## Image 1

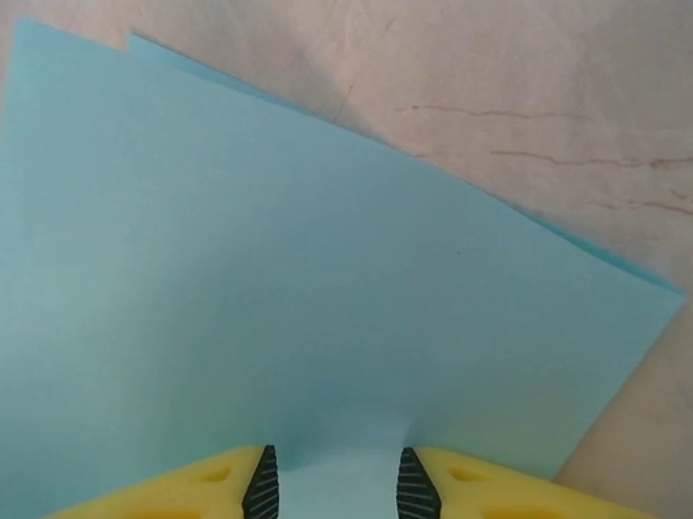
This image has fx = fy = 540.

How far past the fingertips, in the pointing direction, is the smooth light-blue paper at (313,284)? about 0.9 cm
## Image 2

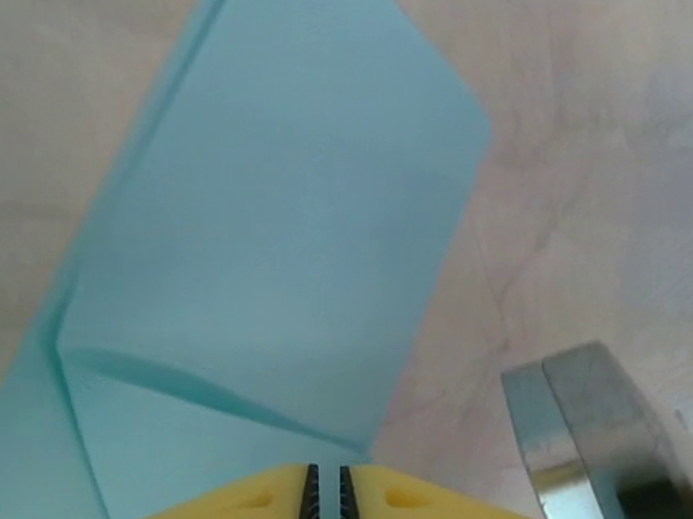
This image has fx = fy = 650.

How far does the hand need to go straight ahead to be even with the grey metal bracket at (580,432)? about 1.7 cm
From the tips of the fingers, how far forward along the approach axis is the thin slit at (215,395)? about 4.0 cm
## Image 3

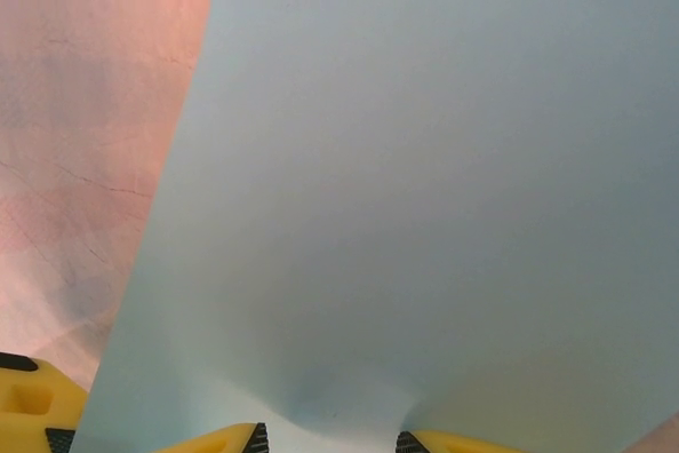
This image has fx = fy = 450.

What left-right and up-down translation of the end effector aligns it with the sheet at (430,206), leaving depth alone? right by 1.4 cm; up by 5.1 cm
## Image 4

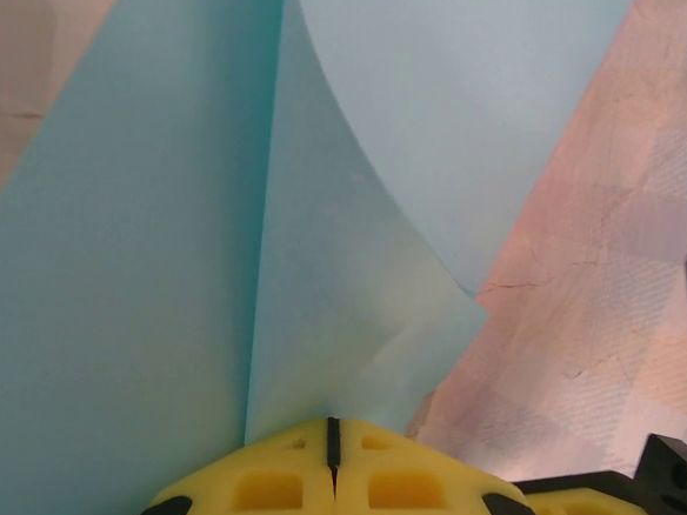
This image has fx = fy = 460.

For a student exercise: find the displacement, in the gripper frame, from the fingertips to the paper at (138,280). left by 2.6 cm; up by 4.5 cm; back by 1.4 cm
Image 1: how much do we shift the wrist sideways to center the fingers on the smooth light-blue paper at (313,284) left by 0.5 cm
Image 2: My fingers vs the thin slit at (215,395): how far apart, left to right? left by 2.3 cm
